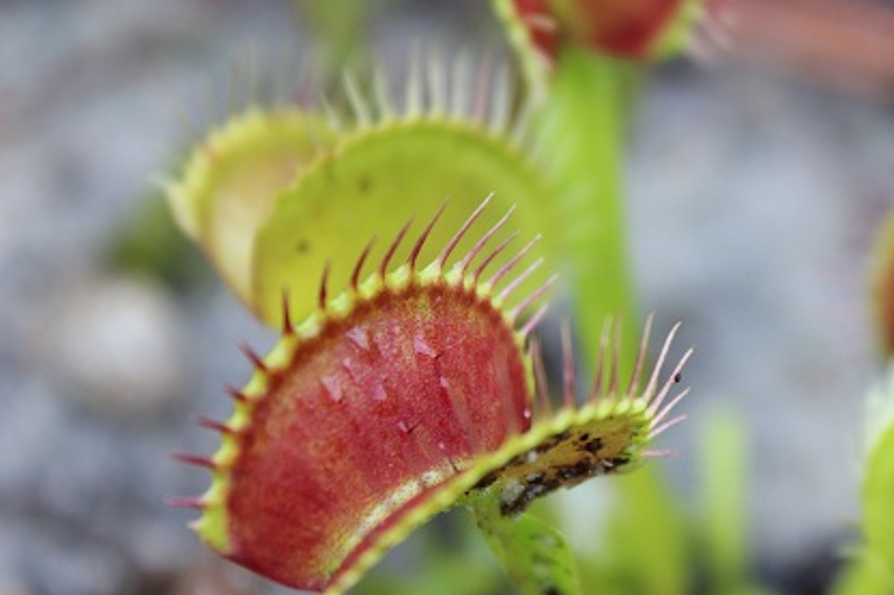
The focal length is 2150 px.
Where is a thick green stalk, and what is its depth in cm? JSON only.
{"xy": [611, 297], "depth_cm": 13.7}
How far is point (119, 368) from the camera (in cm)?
15.3
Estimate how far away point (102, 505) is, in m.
0.148
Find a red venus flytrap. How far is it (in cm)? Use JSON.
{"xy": [409, 419], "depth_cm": 10.3}
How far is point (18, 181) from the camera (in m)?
0.168
